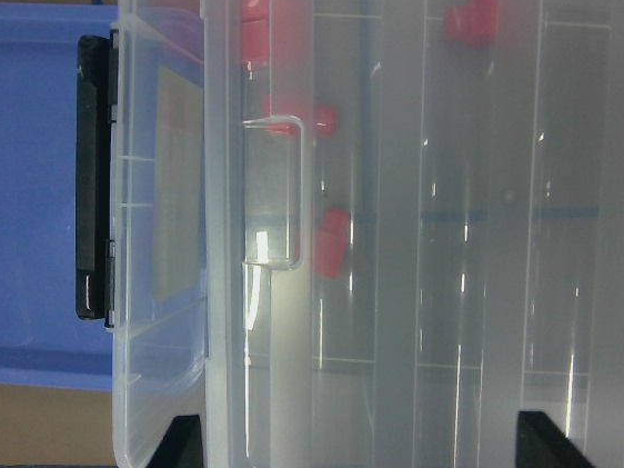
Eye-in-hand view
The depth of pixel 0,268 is 50 cm.
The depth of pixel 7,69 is 48 cm.
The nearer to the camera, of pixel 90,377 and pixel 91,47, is pixel 91,47.
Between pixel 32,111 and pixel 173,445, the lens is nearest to pixel 173,445.
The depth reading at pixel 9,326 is 50 cm.
